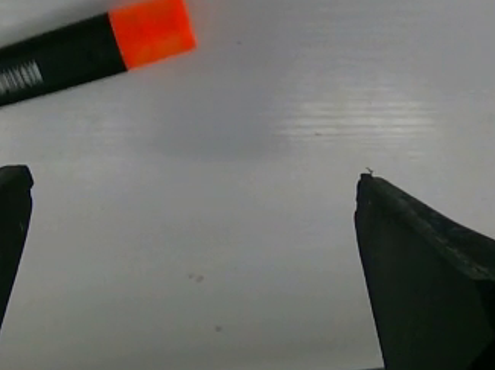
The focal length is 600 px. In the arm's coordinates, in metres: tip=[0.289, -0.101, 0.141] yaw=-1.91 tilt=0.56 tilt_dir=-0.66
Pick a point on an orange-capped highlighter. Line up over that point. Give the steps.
Orange-capped highlighter: pixel (137, 35)
Where the gripper would land: (146, 63)
Offset right in the image ≈ -0.004 m
Offset up in the image ≈ 0.012 m
Image right, in the arm's axes = (cos(yaw), sin(yaw)) = (cos(-1.91), sin(-1.91)) = (-0.333, -0.943)
Image up, in the arm's axes = (-sin(yaw), cos(yaw)) = (0.943, -0.333)
Move = offset right × image right + offset up × image up = -0.004 × (-0.333, -0.943) + 0.012 × (0.943, -0.333) = (0.013, 0.000) m
New position = tip + move = (0.289, -0.101) + (0.013, 0.000) = (0.302, -0.101) m
Length of the move = √(0.013² + 0.000²) = 0.013 m
Lined up before the move (within 0.02 m)? 0.013 < 0.02, so yes
